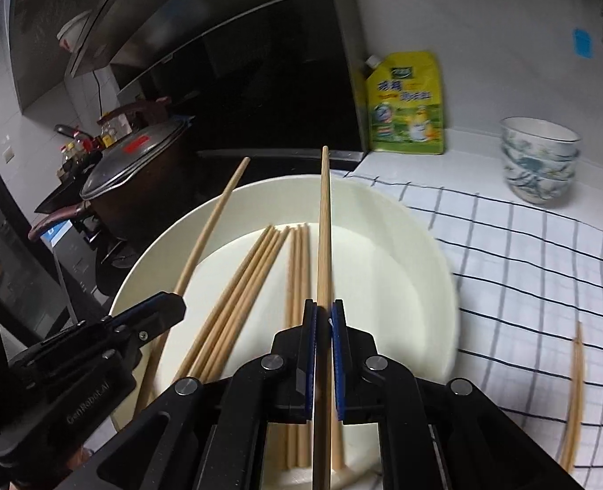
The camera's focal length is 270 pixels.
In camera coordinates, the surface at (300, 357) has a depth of 80 millimetres.
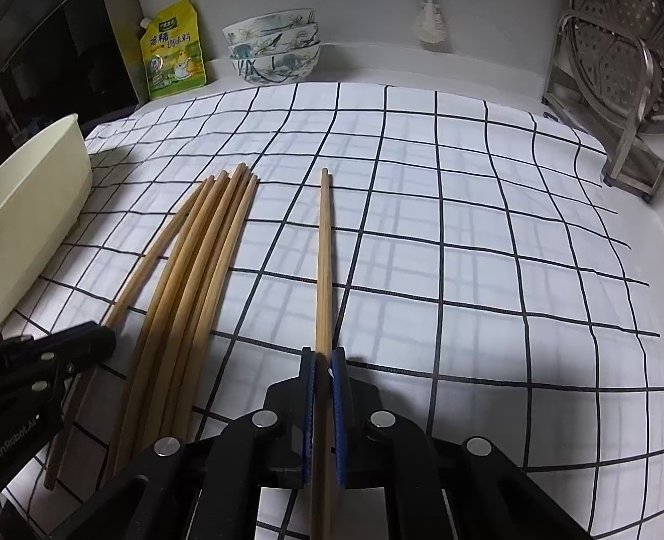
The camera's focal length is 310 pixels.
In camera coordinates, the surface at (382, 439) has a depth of 69 millimetres.
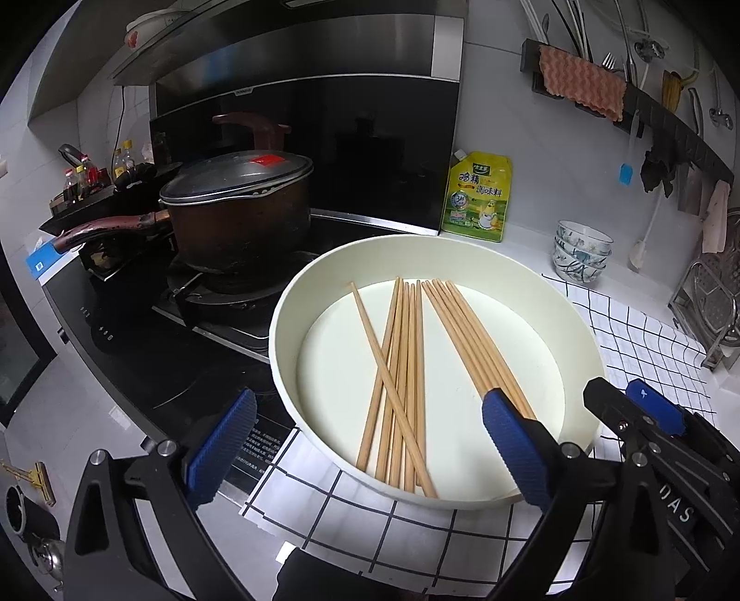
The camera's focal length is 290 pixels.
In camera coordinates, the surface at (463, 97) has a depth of 409 millimetres.
